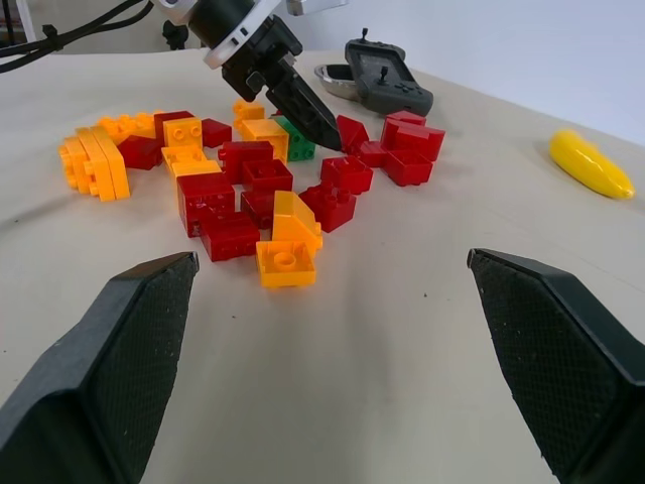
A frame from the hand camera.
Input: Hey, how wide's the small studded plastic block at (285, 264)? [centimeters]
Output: 3.1
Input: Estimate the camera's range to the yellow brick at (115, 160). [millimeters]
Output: 268
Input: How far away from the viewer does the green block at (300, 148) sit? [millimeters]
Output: 363
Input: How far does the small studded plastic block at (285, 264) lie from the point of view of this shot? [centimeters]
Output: 23.3
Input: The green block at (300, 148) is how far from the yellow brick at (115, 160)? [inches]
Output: 6.2
